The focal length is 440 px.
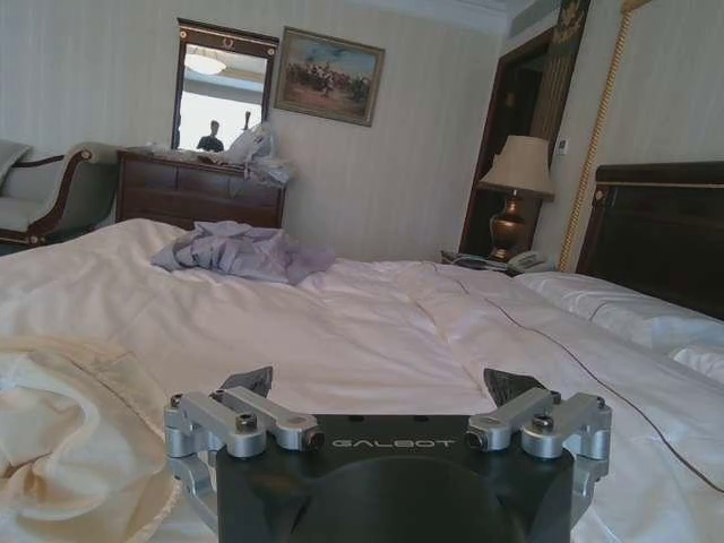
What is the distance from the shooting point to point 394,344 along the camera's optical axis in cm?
89.0

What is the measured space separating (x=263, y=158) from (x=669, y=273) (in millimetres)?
2518

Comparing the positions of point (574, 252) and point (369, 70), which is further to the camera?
point (369, 70)

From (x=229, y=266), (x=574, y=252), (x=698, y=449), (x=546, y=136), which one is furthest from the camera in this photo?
(x=546, y=136)

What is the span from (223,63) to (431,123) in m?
1.715

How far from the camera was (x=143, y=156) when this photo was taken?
303.7 cm

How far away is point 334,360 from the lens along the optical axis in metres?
0.777

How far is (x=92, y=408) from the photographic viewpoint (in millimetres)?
364

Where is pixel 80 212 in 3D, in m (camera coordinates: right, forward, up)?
(-1.909, 3.040, 0.436)

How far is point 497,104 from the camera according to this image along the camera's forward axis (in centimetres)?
361.9

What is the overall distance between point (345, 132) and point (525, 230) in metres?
1.727

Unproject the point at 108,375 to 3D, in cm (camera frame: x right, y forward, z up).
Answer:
(-23.2, 41.0, -9.3)

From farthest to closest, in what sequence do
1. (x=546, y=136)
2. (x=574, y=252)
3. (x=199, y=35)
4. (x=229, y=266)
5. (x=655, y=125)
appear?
(x=199, y=35)
(x=546, y=136)
(x=574, y=252)
(x=655, y=125)
(x=229, y=266)

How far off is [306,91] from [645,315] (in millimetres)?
2987

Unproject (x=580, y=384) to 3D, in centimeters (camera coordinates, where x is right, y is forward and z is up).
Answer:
(36.0, 70.9, -17.6)

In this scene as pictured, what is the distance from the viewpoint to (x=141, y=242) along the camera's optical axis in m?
1.438

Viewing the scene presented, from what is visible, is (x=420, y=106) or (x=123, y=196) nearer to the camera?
(x=123, y=196)

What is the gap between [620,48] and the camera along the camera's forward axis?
7.192ft

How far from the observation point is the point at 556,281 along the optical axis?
180.6cm

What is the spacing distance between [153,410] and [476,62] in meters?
3.912

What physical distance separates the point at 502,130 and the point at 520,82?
15.62 inches

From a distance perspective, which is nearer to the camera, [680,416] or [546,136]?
[680,416]

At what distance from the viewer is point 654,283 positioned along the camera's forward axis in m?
1.742
